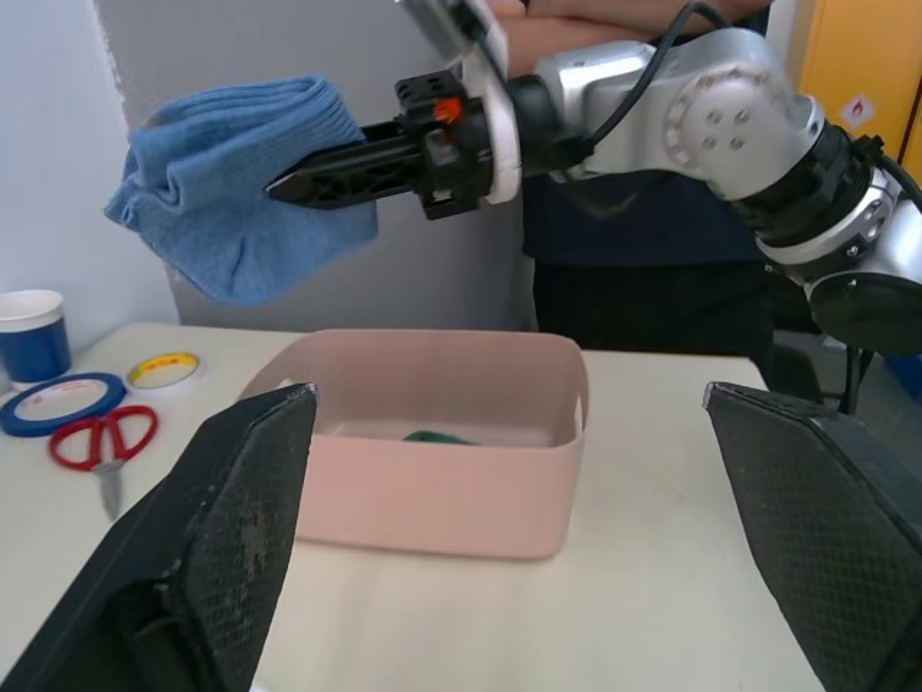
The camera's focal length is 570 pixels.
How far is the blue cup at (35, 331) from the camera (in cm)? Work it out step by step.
Real size: about 10.4 cm
Edges: (35, 290), (35, 382)
Apparent size = 382 - 290 = 92 px
Distance from the camera = focal length * real size / apparent size = 570 * 10.4 / 92 = 64.4 cm
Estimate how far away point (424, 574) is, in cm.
36.0
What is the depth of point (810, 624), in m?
0.073
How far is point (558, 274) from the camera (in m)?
0.842
